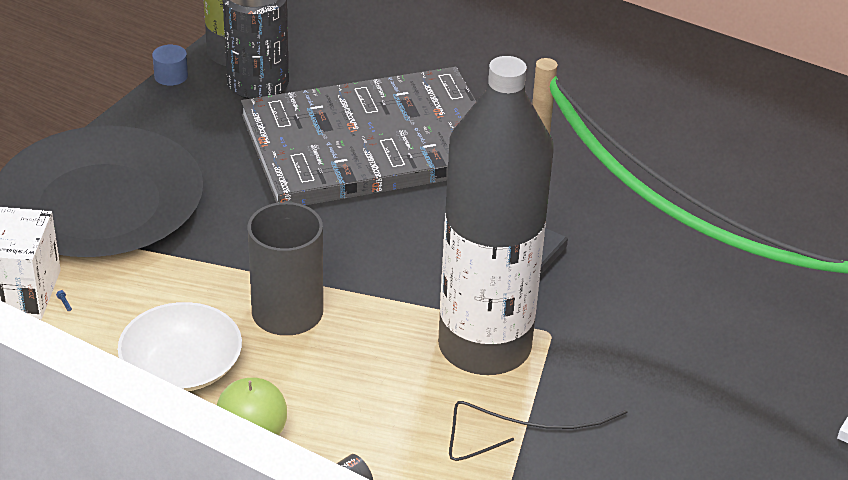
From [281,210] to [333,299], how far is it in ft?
0.361

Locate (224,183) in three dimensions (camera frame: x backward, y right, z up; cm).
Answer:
(-168.5, -20.7, 5.9)

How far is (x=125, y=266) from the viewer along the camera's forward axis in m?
1.581

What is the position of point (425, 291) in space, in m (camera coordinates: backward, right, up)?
(-1.571, 0.001, -0.050)

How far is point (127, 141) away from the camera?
5.600 feet

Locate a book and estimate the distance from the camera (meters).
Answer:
[357,135], 1.723 meters

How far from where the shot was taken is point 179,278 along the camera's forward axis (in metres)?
1.571

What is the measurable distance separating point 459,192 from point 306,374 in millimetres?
240

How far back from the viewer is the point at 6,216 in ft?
4.972

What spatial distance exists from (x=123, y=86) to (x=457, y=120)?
1.623m

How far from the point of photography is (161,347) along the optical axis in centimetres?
149.3

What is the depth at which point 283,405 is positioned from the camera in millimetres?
1393

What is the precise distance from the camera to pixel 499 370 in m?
1.485

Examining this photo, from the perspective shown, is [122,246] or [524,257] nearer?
[524,257]

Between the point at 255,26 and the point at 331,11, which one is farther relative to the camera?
the point at 331,11

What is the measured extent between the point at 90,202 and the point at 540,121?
0.528 meters

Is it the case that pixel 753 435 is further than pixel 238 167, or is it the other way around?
pixel 238 167

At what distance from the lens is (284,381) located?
147.1 centimetres
